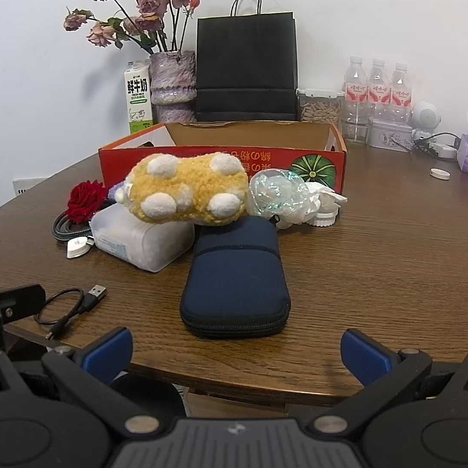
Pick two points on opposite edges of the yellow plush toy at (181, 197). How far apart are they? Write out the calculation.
Physical size: about 4.9 cm
Opposite edges: (181, 158), (181, 220)
Apparent size = 220 - 158 = 62 px
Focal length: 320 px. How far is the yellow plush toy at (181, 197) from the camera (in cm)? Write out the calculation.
Distance = focal length * physical size / apparent size = 320 * 4.9 / 62 = 25.3 cm
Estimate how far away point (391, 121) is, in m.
0.69
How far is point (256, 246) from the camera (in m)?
0.25
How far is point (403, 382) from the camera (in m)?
0.07
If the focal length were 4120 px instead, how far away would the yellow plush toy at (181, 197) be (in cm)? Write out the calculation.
Distance = focal length * physical size / apparent size = 4120 * 4.9 / 62 = 325.6 cm
